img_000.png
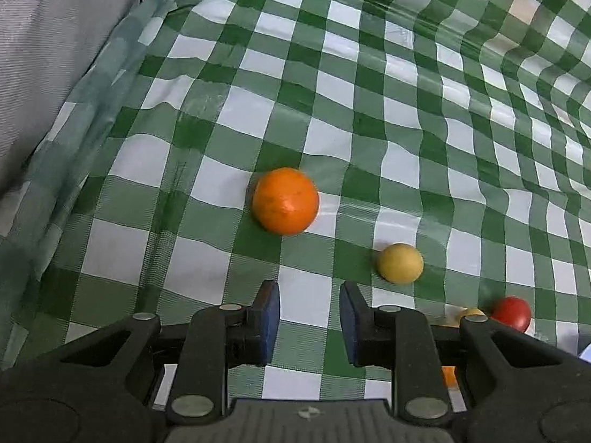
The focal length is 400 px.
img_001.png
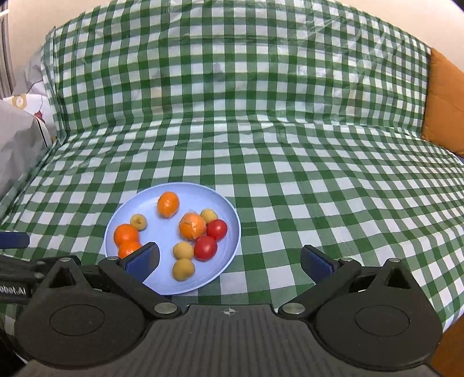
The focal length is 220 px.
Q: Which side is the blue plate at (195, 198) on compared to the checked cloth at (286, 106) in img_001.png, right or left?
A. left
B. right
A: A.
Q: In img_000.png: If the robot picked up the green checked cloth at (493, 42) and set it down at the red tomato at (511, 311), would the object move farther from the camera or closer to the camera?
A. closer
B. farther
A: A.
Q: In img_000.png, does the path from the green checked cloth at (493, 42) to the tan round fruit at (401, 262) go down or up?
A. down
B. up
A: A.
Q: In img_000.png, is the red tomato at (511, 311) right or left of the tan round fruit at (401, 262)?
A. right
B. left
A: A.
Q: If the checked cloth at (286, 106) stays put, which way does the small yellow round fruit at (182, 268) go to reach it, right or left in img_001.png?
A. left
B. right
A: B.
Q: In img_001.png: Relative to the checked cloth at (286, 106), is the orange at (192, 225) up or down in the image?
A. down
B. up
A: A.
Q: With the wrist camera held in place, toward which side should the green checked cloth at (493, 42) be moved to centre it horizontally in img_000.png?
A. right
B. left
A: B.
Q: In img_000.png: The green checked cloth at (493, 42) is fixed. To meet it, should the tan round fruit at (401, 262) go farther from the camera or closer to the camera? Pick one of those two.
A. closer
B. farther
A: B.
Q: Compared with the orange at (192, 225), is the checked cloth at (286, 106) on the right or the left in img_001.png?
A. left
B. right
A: B.
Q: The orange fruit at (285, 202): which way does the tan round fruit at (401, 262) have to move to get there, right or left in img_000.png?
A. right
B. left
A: B.
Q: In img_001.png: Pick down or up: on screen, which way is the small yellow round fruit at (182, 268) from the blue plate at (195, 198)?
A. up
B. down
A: B.
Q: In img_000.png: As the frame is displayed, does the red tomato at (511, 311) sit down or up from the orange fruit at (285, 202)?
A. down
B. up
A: A.
